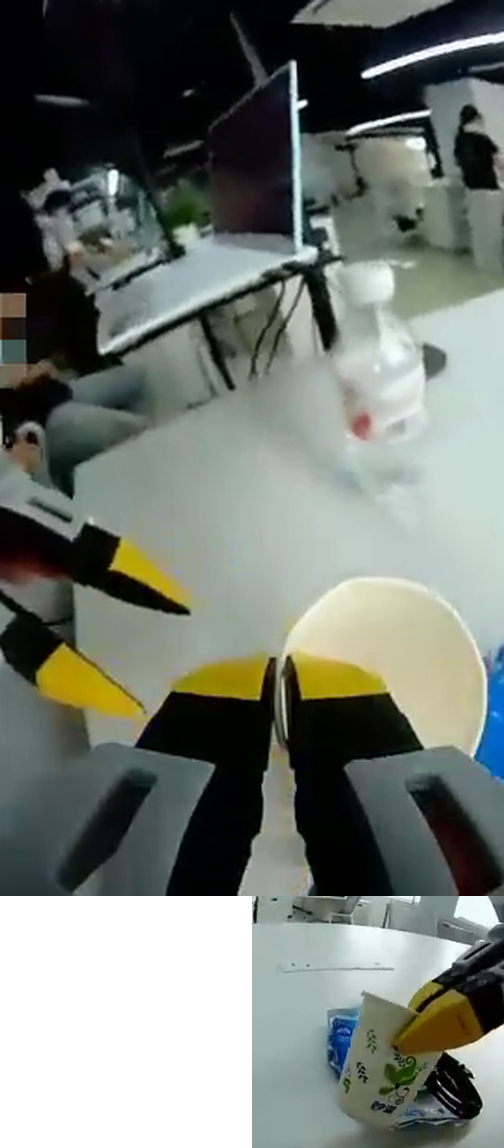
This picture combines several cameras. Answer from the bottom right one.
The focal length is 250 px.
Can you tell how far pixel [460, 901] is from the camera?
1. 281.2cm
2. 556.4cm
1
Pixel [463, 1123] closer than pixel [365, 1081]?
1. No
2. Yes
1
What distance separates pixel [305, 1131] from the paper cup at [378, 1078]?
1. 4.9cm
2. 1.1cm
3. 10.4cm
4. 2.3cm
3
